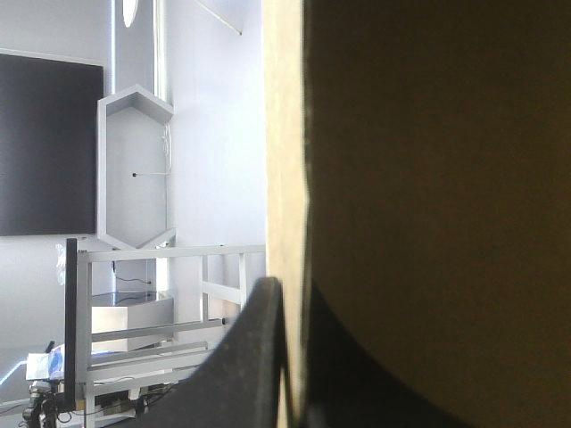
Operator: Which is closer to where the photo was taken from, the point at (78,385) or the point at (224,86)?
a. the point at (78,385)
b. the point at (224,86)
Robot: a
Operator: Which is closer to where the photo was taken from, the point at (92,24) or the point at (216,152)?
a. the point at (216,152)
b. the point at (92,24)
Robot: a
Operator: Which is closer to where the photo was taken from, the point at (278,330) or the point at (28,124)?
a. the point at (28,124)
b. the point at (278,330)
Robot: b
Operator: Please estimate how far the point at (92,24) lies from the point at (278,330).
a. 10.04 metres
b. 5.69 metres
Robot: b
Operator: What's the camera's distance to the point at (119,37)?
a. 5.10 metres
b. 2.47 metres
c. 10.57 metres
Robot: a
